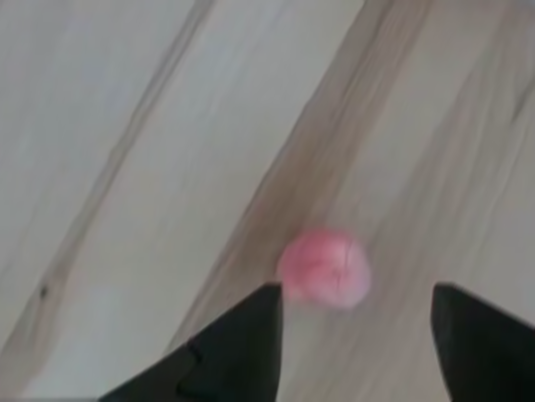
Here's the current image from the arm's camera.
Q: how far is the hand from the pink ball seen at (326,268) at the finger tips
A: From the end effector fingertips to the pink ball seen at (326,268) it is 1.7 inches.
